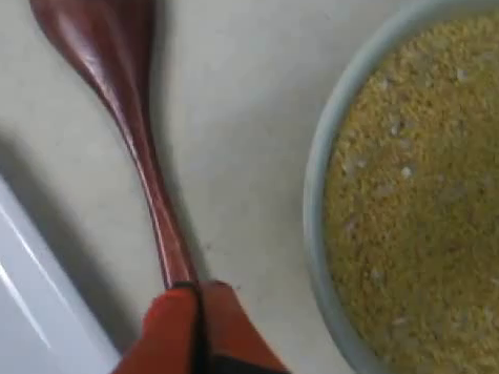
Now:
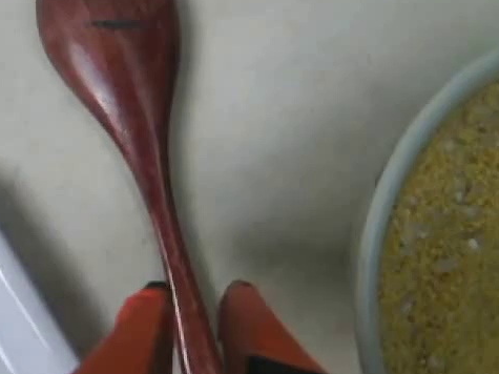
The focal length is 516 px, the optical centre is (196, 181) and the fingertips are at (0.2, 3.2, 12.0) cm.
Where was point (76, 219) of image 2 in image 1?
[71, 171]
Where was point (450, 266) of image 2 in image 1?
[387, 191]
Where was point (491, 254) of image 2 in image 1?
[423, 181]
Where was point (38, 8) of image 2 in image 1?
out of view
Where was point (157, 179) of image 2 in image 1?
[139, 132]
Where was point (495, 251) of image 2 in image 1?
[427, 178]
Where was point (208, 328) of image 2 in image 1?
[190, 263]
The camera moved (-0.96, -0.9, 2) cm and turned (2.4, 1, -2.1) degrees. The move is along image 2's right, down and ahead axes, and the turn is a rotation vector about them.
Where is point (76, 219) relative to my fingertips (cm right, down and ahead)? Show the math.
Same point in image 1: (71, 171)
Lens distortion: small
Without the rotation = (71, 171) rotated by (-2.4, -1, 2.1) degrees = (61, 188)
Disparity in y = 188 - 219 = -31 px
Pixels from centre = 188 - 181 = 7 px
Depth = (focal length * move down - pixels from centre * move ahead) / disparity = (516 * (-0.9) - 7 * 2) / (-31) = (-464.4 - 14) / (-31) = -478.4 / (-31) = 15.4 cm
Right of the camera = (x - centre x) * depth / focal length = (76 - 196) * 15.4 / 516 = -3.6 cm
Down from the camera = (y - centre y) * depth / focal length = (219 - 181) * 15.4 / 516 = 1.1 cm
From the fingertips = (right, down, depth) - fingertips = (-3.6, 1.1, 15.4) - (0.2, 3.2, 12.0) = (-3.8, -2.1, 3.4) cm
Between the fingers? no
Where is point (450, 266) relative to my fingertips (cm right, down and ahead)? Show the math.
Same point in image 1: (387, 191)
Lens distortion: small
Without the rotation = (387, 191) rotated by (-2.4, -1, 2.1) degrees = (376, 219)
Disparity in x = 376 - 450 = -74 px
Pixels from centre = 376 - 196 = 180 px
Depth = (focal length * move right - pixels from centre * move ahead) / disparity = (516 * (-0.96) - 180 * 2) / (-74) = (-495.36 - 360) / (-74) = -855.36 / (-74) = 11.6 cm
Right of the camera = (x - centre x) * depth / focal length = (450 - 196) * 11.6 / 516 = 5.7 cm
Down from the camera = (y - centre y) * depth / focal length = (266 - 181) * 11.6 / 516 = 1.9 cm
From the fingertips = (right, down, depth) - fingertips = (5.7, 1.9, 11.6) - (0.2, 3.2, 12.0) = (5.5, -1.3, -0.4) cm
Between the fingers? no
